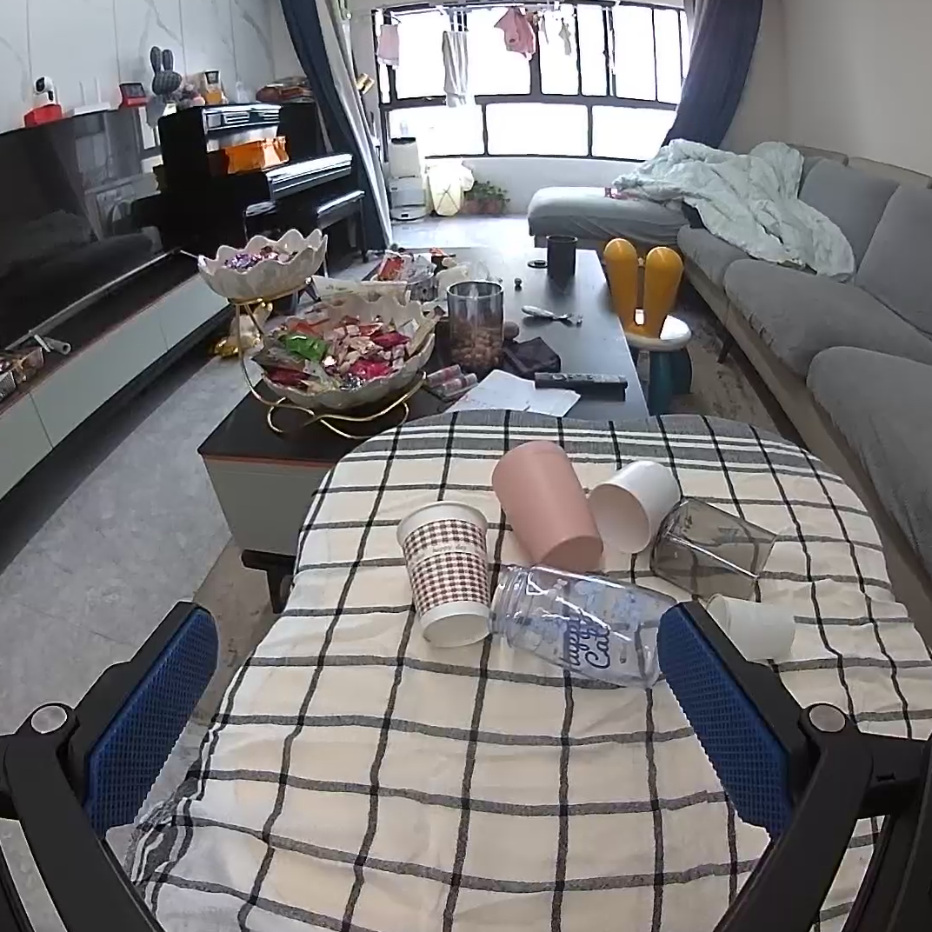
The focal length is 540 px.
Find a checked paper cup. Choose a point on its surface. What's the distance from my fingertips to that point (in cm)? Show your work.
Where the fingertips would meet: pixel (435, 593), depth: about 13.1 cm
Checked paper cup: pixel (446, 579), depth: about 36.5 cm
Ahead = object depth - fingertip depth = 36.5 - 13.1 = 23.4 cm
Right of the fingertips: about 0.7 cm
Down from the fingertips: about 5.2 cm
Total distance = sqrt(ahead^2 + right^2 + down^2) = sqrt(23.4^2 + 0.7^2 + 5.2^2) = 24.0 cm
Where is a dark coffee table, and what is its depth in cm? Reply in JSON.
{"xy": [586, 334], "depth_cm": 106.0}
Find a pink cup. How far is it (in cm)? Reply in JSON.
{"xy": [545, 506], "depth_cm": 41.8}
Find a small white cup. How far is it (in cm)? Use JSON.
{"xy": [752, 627], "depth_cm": 31.6}
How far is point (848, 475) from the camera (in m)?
0.886
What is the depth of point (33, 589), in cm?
105.4
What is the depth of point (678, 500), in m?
0.431
